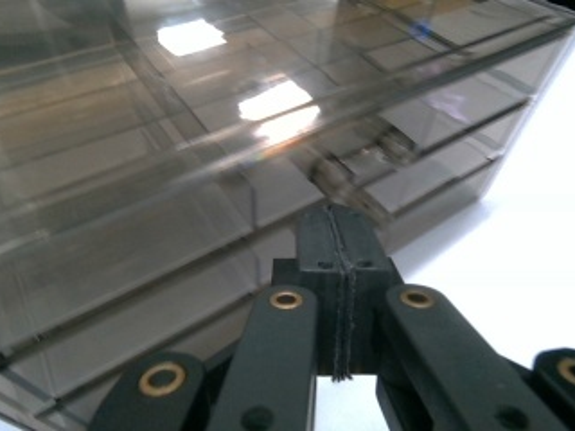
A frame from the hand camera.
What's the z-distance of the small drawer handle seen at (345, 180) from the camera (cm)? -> About 11.5 centimetres
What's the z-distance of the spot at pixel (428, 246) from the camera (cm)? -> About 21.0 centimetres
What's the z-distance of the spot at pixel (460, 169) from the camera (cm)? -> About 18.7 centimetres
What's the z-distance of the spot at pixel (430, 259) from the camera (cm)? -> About 20.4 centimetres
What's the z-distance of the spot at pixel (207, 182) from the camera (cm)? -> About 9.7 centimetres
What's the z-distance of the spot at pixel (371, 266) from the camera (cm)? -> About 8.1 centimetres
